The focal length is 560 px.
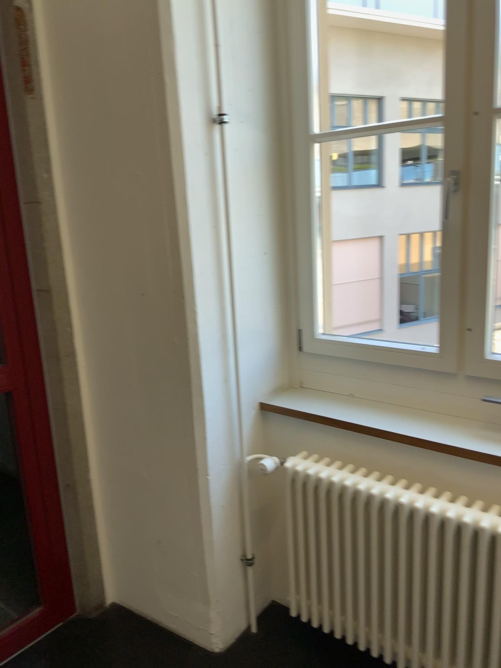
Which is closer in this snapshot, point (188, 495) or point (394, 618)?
point (394, 618)

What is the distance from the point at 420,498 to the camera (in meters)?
1.63

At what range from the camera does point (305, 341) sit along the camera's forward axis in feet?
7.11

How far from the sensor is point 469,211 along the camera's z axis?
5.44 ft

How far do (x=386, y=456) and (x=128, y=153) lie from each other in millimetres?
1291

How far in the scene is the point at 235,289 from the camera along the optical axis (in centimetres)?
186

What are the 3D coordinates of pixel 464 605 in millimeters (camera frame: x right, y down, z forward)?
(610, 791, 1575)

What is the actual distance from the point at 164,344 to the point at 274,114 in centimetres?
90

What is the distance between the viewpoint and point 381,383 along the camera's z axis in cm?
202

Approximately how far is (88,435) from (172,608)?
0.74 metres

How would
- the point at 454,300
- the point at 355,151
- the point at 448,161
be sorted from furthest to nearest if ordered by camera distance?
1. the point at 355,151
2. the point at 454,300
3. the point at 448,161

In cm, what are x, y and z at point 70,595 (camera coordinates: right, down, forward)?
(-71, 107, 221)

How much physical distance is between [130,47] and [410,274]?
329 cm

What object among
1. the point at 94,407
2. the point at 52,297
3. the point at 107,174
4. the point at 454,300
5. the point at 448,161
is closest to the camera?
the point at 448,161

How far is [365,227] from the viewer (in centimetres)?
247

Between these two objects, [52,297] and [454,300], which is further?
[52,297]

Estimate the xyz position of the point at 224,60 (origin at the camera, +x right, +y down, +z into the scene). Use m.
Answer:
(-0.08, -0.82, 1.71)

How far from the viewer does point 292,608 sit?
6.73 ft

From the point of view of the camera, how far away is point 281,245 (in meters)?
2.05

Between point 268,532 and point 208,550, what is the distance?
311mm

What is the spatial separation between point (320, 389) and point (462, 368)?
55 centimetres

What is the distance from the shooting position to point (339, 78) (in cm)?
228
